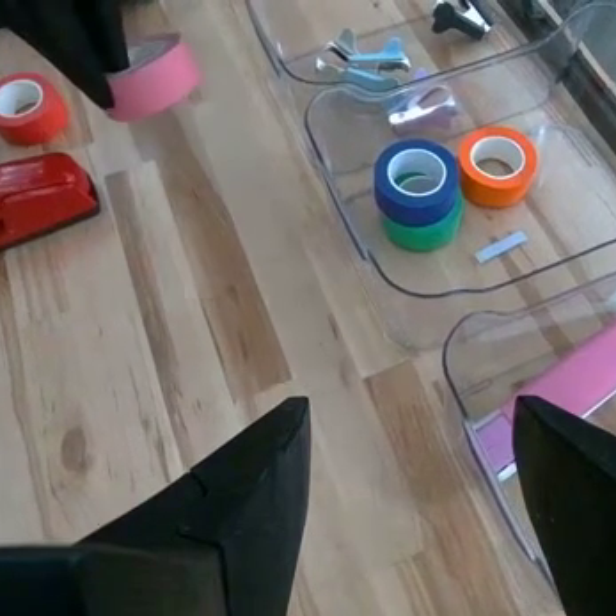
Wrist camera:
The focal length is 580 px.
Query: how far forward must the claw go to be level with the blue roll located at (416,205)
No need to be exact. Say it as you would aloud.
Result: three hundred fourteen millimetres
